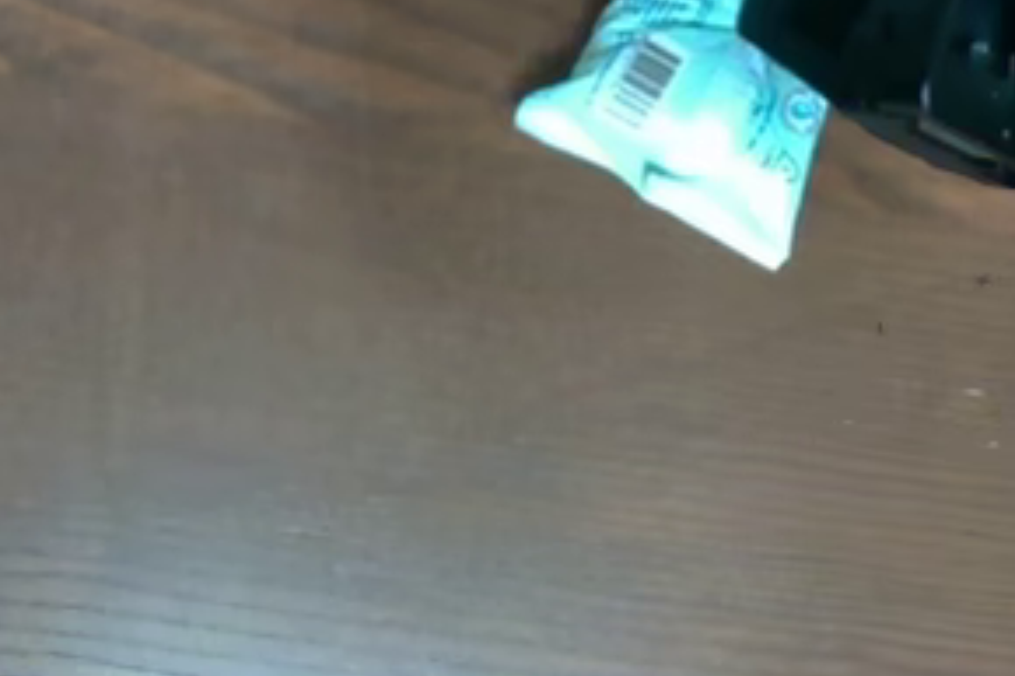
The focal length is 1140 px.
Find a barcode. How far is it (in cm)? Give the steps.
Position in the image: (652, 71)
Edges: (619, 117), (666, 47)
Size in pixels = √((666 - 619)² + (117 - 47)²) = 84 px
Actual size ≈ 2.3 cm
Depth = focal length · actual size / size in pixels = 1140 · 2.3 / 84 = 31.2 cm
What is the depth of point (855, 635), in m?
0.35
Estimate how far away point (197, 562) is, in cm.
31.3
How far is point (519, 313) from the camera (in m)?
0.33
